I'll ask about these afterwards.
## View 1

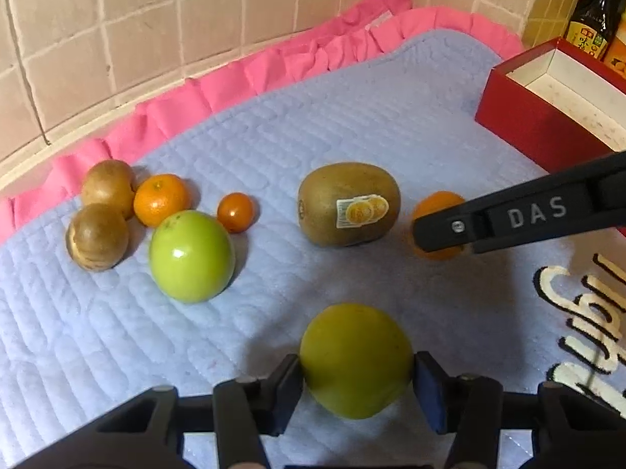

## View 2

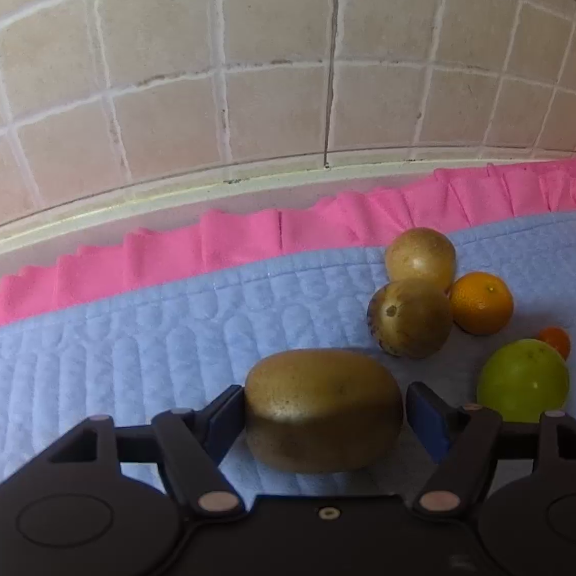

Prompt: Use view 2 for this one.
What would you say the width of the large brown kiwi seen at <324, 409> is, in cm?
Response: 5.9

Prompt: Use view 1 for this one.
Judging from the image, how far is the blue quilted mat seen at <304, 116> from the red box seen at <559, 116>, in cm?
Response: 23.5

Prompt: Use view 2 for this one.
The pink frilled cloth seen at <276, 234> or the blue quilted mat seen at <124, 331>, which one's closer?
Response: blue quilted mat

